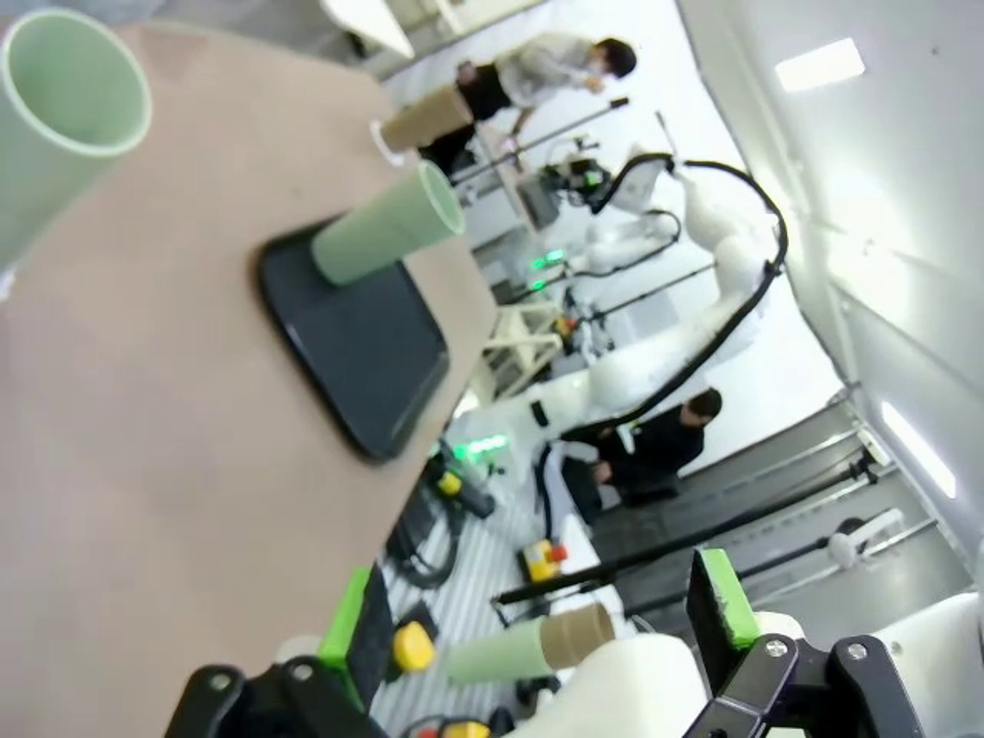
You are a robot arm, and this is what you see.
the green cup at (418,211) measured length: 18.0 cm
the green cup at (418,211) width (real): 7.1 cm
